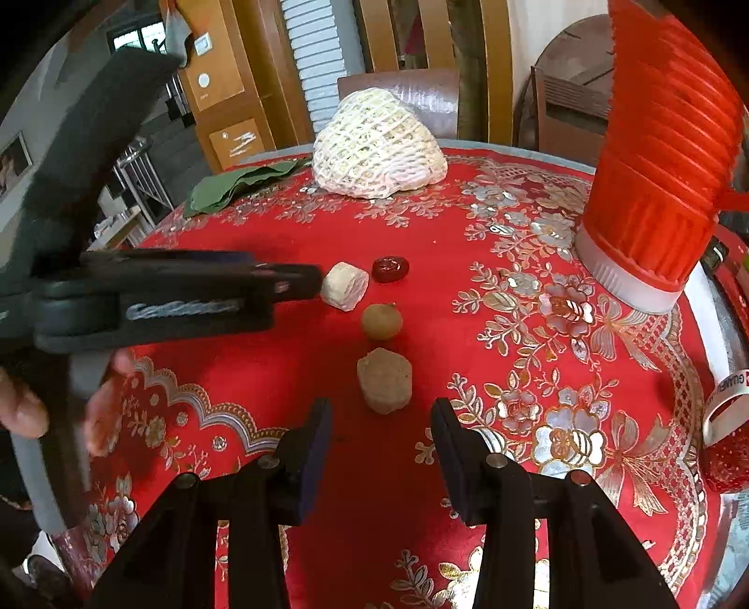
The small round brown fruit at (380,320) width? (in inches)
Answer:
Maybe 1.0 in.
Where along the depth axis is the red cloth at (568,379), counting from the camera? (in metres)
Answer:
The red cloth at (568,379) sits about 0.150 m away.
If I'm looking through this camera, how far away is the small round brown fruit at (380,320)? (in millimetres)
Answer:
It's about 174 mm away.
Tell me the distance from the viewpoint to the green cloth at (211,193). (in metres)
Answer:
0.396 m, roughly.
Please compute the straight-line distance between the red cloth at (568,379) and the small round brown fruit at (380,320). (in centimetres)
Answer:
Around 12.5 cm, point to point.
